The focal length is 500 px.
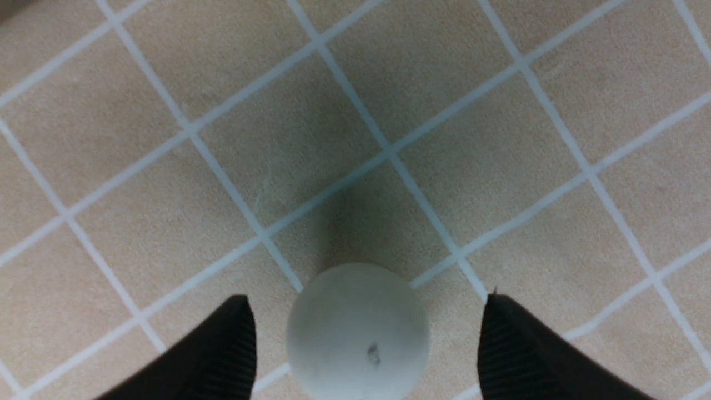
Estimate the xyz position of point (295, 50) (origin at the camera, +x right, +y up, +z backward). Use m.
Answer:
(-0.018, 0.046, -0.149)

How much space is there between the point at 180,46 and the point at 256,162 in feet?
0.133

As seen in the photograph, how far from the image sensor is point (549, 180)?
151mm

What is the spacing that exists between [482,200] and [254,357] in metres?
0.080

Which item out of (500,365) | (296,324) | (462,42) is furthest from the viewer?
(462,42)

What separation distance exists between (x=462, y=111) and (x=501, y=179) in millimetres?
24

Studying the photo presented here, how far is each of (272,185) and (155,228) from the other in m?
0.038

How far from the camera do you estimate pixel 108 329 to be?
15.8 cm

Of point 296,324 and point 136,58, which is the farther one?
point 136,58

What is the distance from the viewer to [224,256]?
0.508ft

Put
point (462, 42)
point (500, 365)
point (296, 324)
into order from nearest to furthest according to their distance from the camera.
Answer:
point (500, 365) → point (296, 324) → point (462, 42)

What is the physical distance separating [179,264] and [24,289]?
5.0cm

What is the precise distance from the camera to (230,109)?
0.493ft

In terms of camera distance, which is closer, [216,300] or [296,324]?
[296,324]

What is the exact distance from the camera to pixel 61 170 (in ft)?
0.502

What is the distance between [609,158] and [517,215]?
32 mm

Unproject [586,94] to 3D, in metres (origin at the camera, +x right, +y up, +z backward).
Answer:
(0.067, 0.033, -0.149)

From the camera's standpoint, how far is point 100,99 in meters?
0.151

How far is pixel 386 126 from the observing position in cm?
15.0

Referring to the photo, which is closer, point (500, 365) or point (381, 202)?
point (500, 365)

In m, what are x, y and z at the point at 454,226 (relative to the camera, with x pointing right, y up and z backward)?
(0.029, -0.006, -0.152)

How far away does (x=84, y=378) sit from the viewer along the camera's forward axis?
16.0cm

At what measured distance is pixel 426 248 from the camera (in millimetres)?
153
